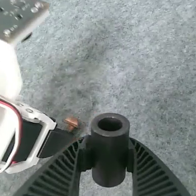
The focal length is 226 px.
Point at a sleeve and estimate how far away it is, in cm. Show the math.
Location: (108, 146)
Endpoints: (85, 149), (128, 150)
Span in pixels = √((128 − 85)² + (150 − 149)²) = 43 px
True span ≈ 2.2 cm
Depth = focal length × true span ÷ span in pixels = 226 × 2.2 ÷ 43 = 11.6 cm
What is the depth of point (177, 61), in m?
0.253
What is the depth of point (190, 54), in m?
0.252
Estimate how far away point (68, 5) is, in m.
0.337
